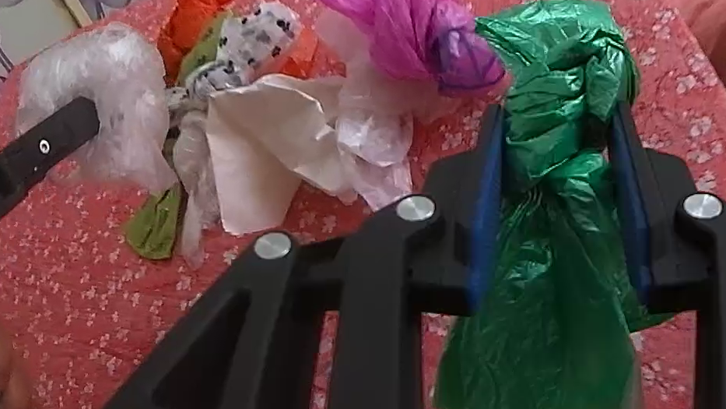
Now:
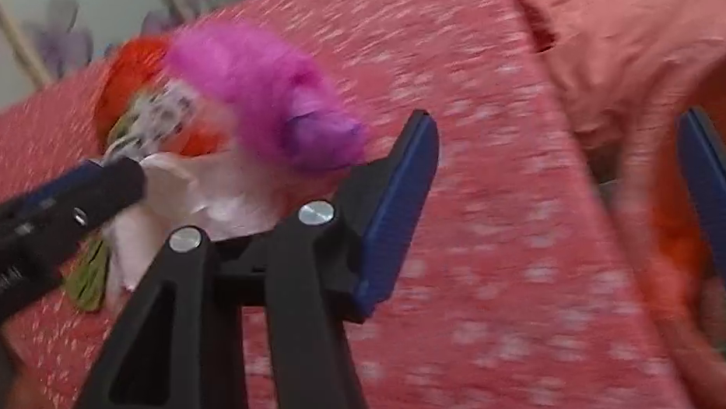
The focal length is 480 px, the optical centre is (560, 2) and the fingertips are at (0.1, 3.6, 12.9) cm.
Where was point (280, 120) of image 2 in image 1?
[428, 34]
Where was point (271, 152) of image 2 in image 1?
[414, 69]
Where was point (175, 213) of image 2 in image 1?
[287, 145]
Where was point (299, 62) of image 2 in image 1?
out of view
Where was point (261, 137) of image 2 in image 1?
[404, 52]
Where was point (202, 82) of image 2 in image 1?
out of view
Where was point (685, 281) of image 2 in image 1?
out of view
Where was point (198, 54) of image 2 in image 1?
out of view
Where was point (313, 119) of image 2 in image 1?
[463, 34]
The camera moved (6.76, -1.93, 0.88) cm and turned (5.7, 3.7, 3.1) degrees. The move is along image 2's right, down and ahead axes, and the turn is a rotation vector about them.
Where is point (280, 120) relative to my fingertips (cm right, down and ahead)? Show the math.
In image 1: (428, 34)
Lens distortion: too large to triangulate
Depth ≈ 21.3 cm
Right of the camera ≈ -14.5 cm
Down from the camera ≈ 6.1 cm
From the fingertips = (right, down, depth) − fingertips = (-14.5, 6.1, 21.3) − (0.1, 3.6, 12.9) = (-14.6, 2.5, 8.4) cm
Between the fingers? no
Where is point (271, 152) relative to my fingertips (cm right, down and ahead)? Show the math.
In image 1: (414, 69)
Lens distortion: too large to triangulate
Depth ≈ 20.9 cm
Right of the camera ≈ -15.1 cm
Down from the camera ≈ 7.8 cm
From the fingertips = (right, down, depth) − fingertips = (-15.1, 7.8, 20.9) − (0.1, 3.6, 12.9) = (-15.2, 4.2, 8.0) cm
Between the fingers? no
